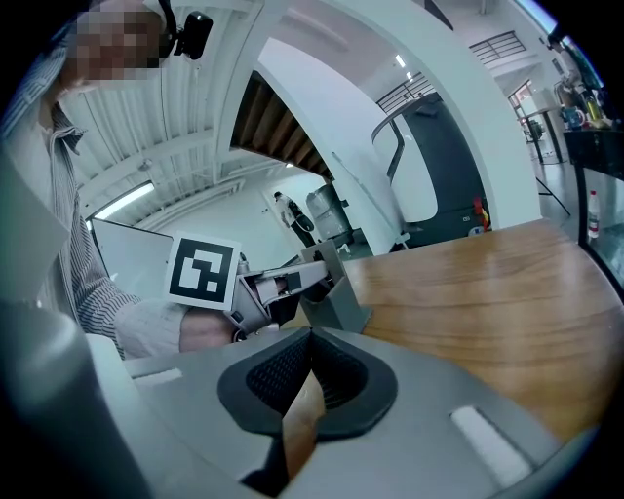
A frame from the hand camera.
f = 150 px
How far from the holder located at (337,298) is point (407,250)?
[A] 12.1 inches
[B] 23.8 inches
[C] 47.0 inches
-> A
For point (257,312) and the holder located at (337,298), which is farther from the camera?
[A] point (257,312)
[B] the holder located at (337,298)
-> B
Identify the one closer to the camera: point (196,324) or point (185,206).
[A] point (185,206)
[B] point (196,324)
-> B
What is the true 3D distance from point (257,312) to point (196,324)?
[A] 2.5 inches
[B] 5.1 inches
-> A
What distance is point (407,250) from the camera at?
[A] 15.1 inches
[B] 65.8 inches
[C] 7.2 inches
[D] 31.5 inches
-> A
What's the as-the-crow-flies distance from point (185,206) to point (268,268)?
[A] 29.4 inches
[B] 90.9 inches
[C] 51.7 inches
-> B
